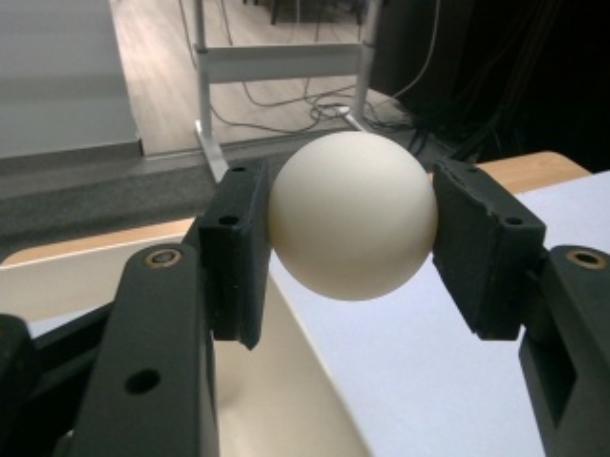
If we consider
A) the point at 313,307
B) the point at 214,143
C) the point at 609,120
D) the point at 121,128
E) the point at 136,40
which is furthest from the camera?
the point at 136,40

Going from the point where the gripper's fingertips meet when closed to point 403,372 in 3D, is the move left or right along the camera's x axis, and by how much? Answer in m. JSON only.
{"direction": "right", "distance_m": 0.068}

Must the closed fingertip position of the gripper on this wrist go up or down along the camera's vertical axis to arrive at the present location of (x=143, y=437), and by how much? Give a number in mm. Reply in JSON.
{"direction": "down", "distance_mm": 27}

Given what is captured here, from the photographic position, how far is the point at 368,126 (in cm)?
212.4

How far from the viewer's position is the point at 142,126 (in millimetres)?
1978

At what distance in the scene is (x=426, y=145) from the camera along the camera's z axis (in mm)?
2068

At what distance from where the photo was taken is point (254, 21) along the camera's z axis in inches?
142.45

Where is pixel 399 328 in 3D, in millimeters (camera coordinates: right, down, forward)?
(83, 87, 357)

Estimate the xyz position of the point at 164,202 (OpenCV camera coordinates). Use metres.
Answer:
(-0.515, -0.095, 1.551)

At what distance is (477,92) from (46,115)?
5.538ft

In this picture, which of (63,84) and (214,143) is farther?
(214,143)

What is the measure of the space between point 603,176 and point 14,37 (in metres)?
1.678

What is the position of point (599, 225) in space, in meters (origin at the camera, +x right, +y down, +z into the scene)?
(0.374, -0.004, 0.504)

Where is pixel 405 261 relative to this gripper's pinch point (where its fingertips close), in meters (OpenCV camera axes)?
(0.015, 0.013, -0.005)

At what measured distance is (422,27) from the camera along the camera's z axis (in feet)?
5.976

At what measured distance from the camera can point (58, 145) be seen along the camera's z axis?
163.3 cm

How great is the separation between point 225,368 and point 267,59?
1659mm

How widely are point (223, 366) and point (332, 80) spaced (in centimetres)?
258.0

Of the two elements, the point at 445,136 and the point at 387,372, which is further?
the point at 445,136

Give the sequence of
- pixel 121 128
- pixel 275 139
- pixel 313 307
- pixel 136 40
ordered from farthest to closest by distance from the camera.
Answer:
pixel 136 40 > pixel 275 139 > pixel 121 128 > pixel 313 307

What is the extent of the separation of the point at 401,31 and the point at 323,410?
205.4cm

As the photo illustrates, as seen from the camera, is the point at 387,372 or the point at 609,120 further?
the point at 609,120

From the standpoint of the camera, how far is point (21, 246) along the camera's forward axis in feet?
4.394

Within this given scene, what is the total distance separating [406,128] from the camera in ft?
7.242

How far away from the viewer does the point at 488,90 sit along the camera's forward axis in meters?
1.664

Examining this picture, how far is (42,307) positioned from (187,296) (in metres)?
0.179

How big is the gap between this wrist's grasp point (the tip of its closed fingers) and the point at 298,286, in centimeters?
28.3
